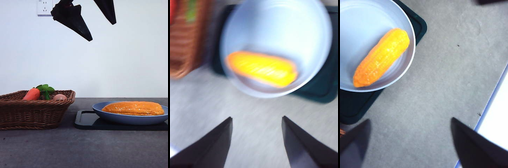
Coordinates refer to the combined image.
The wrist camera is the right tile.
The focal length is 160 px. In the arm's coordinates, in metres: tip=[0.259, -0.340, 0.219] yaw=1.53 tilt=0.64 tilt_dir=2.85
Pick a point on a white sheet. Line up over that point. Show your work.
White sheet: pixel (506, 116)
Spot straight below the gripper: (394, 124)
Offset right in the image ≈ 0.256 m
Offset up in the image ≈ 0.018 m
Image right, in the arm's axes = (cos(yaw), sin(yaw)) = (cos(1.53), sin(1.53)) = (0.041, 0.999)
Image up, in the arm's axes = (-sin(yaw), cos(yaw)) = (-0.999, 0.041)
Move = offset right × image right + offset up × image up = 0.256 × (0.041, 0.999) + 0.018 × (-0.999, 0.041) = (-0.007, 0.256) m
Goal = tip + move = (0.259, -0.340) + (-0.007, 0.256) = (0.252, -0.084) m
Length of the move = √((-0.007)² + 0.256²) = 0.256 m
Lined up before moving (within 0.02 m)? 0.256 ≥ 0.02, so no
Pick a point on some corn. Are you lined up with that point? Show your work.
Corn: pixel (381, 57)
Spot straight below the gripper: (394, 124)
Offset right in the image ≈ -0.029 m
Offset up in the image ≈ 0.111 m
Image right, in the arm's axes = (cos(yaw), sin(yaw)) = (cos(1.53), sin(1.53)) = (0.041, 0.999)
Image up, in the arm's axes = (-sin(yaw), cos(yaw)) = (-0.999, 0.041)
Move = offset right × image right + offset up × image up = -0.029 × (0.041, 0.999) + 0.111 × (-0.999, 0.041) = (-0.112, -0.024) m
Goal = tip + move = (0.259, -0.340) + (-0.112, -0.024) = (0.147, -0.364) m
Length of the move = √((-0.112)² + (-0.024)²) = 0.115 m
Lined up (within 0.02 m)? 0.115 ≥ 0.02, so no
